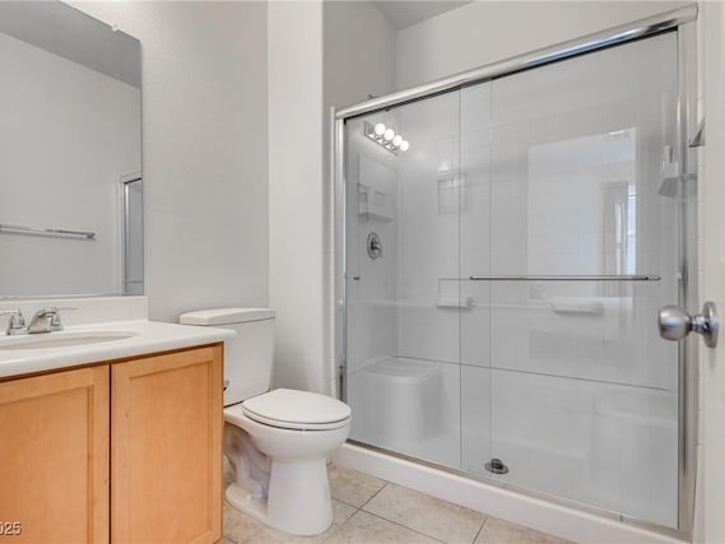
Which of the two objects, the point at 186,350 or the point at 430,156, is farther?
the point at 430,156

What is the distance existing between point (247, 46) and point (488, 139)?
1404 millimetres

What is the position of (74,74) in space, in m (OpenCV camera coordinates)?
(-1.06, -0.73, 1.39)

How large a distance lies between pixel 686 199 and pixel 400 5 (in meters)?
2.04

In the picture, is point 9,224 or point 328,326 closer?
point 9,224

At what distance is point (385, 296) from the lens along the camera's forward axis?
242 centimetres

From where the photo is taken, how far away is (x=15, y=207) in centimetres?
126

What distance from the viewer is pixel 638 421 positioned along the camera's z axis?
177 centimetres

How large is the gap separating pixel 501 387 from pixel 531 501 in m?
0.74

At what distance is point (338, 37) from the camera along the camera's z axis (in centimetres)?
209

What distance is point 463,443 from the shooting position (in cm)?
199

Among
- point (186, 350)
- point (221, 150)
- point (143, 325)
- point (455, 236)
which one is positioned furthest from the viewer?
point (455, 236)

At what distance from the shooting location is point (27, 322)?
1.23 meters

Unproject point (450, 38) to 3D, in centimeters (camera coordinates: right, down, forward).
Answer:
(58, -153, 252)

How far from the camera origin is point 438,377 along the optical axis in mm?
2318

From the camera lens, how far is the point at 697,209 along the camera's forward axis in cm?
128

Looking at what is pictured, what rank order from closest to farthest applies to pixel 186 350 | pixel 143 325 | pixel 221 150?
pixel 186 350
pixel 143 325
pixel 221 150

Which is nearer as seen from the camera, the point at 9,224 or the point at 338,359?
the point at 9,224

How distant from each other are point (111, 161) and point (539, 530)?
217 centimetres

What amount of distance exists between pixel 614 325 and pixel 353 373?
136 centimetres

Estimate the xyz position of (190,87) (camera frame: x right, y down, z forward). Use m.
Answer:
(-0.79, -0.84, 1.74)

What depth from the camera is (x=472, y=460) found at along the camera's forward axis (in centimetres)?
183

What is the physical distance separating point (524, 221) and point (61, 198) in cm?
217
